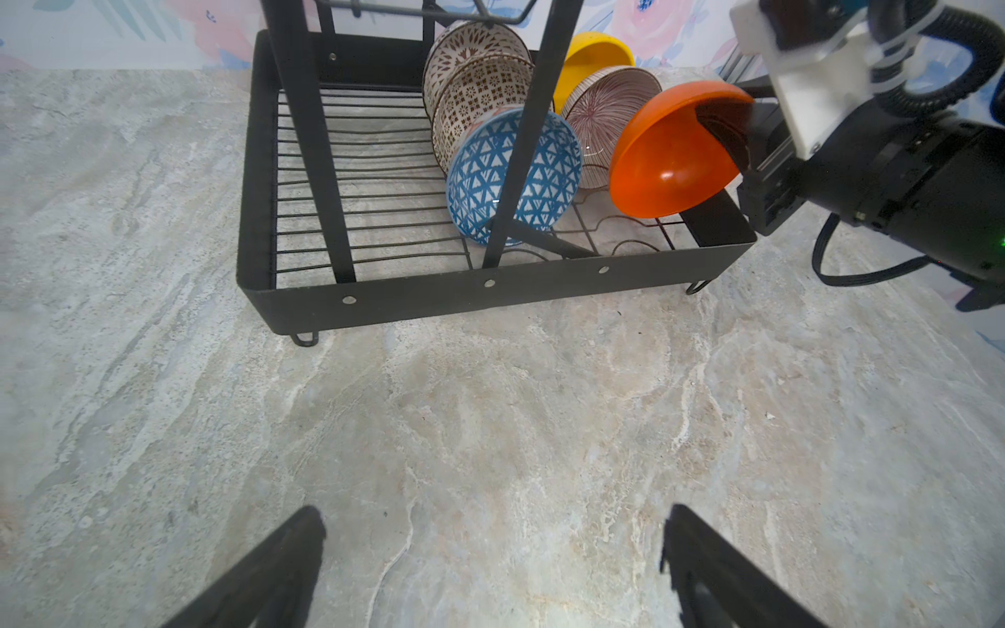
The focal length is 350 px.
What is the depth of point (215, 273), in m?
0.28
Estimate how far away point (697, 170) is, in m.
0.30
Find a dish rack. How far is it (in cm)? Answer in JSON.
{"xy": [336, 199], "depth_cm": 17.1}
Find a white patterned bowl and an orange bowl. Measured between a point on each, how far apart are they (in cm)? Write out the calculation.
White patterned bowl: pixel (469, 40), depth ≈ 31.6 cm
Orange bowl: pixel (671, 164), depth ≈ 30.4 cm
Gap across the image ≈ 20.7 cm
Depth gap = 31.6 − 30.4 = 1.2 cm
Total distance = √(gap across the image² + depth gap²) = √(20.7² + 1.2²) = 20.7 cm
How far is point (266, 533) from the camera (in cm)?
21.1
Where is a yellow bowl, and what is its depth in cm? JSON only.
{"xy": [598, 51], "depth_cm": 36.4}
